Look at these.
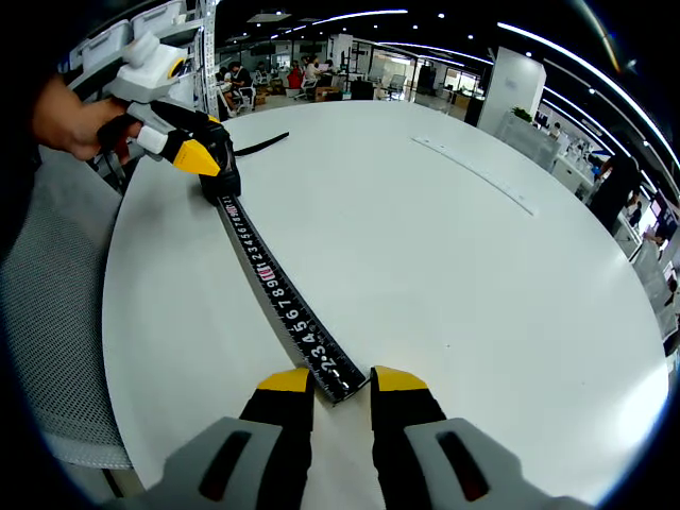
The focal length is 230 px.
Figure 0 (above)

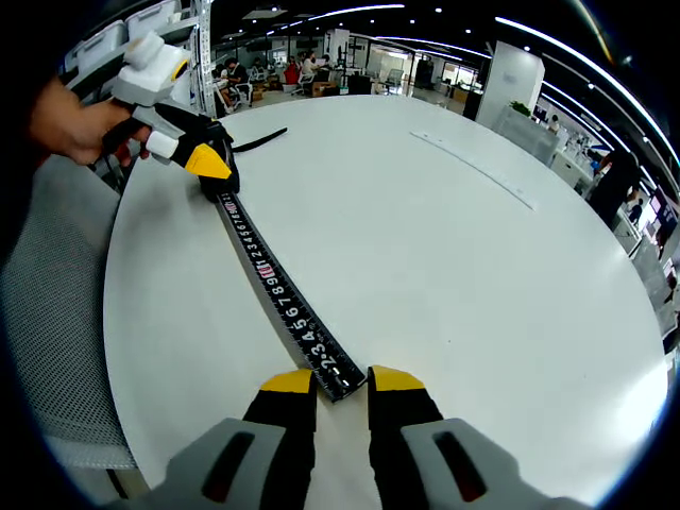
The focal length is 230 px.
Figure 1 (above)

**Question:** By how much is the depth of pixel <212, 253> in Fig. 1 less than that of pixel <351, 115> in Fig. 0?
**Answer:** 13.4 in

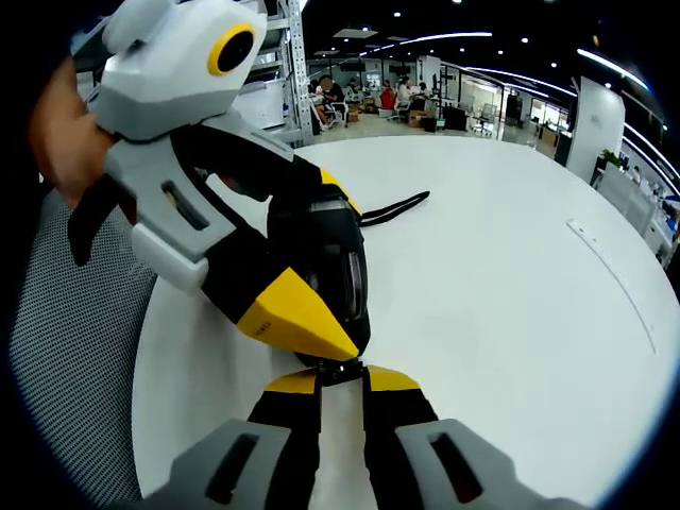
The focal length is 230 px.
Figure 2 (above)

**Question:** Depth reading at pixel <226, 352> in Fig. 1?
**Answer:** approximately 5.0 in

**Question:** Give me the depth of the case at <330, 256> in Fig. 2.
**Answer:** approximately 3.6 in

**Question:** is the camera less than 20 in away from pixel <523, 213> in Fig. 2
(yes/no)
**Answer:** yes

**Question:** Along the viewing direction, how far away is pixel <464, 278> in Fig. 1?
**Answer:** approximately 7.0 in

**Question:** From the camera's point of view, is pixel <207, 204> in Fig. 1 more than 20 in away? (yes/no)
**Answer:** no

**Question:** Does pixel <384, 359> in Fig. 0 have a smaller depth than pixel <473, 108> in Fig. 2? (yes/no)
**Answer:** yes

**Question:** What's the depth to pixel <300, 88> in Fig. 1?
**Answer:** approximately 143.2 in

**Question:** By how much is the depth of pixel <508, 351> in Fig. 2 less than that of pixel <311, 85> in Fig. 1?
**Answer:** 132.4 in

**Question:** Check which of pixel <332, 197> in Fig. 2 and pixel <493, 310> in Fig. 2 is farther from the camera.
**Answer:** pixel <493, 310> in Fig. 2

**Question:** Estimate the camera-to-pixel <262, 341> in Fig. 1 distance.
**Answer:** approximately 5.3 in

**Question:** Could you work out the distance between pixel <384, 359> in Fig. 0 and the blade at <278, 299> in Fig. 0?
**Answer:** approximately 3.2 in

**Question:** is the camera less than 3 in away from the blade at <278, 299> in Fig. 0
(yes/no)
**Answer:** no

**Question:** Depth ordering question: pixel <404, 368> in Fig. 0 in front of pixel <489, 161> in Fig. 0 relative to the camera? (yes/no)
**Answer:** yes

